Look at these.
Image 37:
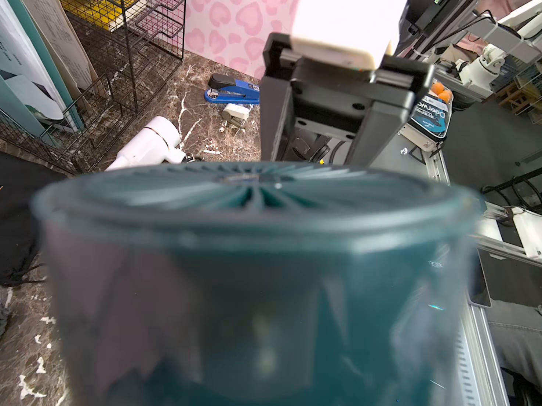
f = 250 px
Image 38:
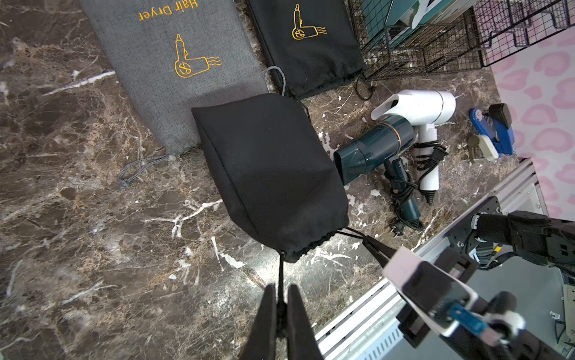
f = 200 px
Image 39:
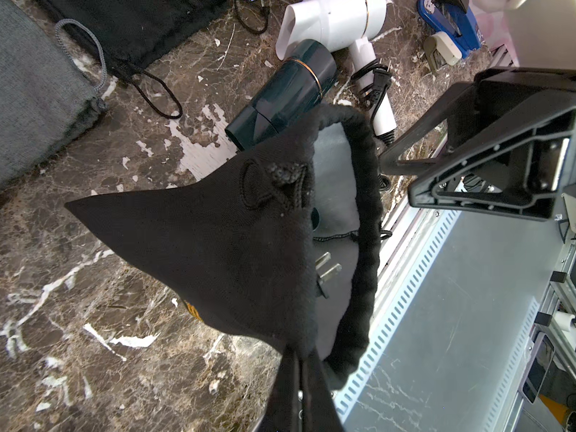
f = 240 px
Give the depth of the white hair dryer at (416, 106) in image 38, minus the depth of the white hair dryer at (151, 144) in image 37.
-6.2 centimeters
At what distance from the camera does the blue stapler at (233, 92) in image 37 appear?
62.9 centimeters
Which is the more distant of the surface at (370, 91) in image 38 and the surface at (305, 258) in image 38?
the surface at (370, 91) in image 38
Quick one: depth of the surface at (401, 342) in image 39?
41.8 centimeters
